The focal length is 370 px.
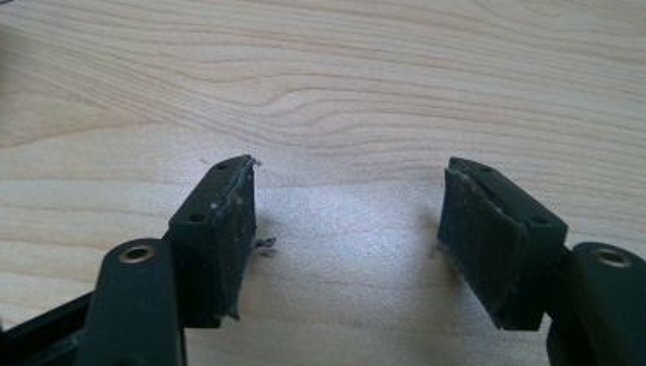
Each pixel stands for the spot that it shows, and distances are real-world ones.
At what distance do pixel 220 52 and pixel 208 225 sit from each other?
10.0cm

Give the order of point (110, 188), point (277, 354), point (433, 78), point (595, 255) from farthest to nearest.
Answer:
point (433, 78) > point (110, 188) > point (277, 354) > point (595, 255)

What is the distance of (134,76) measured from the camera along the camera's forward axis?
5.26 inches

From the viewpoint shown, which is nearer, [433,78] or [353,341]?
[353,341]

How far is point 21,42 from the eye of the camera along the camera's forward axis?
141mm

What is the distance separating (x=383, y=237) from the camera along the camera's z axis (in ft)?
0.349

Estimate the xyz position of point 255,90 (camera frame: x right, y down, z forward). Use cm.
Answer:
(-2.4, -3.3, 13.1)

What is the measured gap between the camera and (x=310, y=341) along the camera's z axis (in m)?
0.094

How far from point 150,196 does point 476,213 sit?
90 mm

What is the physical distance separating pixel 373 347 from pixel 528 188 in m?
0.068

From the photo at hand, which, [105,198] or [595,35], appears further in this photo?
[595,35]

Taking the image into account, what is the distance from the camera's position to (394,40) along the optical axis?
5.68 inches

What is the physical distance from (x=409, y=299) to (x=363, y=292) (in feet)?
0.040

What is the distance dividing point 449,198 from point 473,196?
0.035 ft

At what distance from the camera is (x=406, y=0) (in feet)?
0.512

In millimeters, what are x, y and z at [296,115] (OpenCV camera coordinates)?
(-9, -23, 126)

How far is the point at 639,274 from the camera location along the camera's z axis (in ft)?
0.198

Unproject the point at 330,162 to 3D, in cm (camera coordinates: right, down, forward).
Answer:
(0.2, -0.7, 11.8)

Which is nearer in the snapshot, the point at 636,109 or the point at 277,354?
the point at 277,354

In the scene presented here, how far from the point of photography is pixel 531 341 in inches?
3.70

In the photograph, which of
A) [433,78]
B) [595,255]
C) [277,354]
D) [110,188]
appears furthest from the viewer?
[433,78]

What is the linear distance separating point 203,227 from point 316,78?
0.292ft

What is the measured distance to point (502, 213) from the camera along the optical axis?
2.83 inches
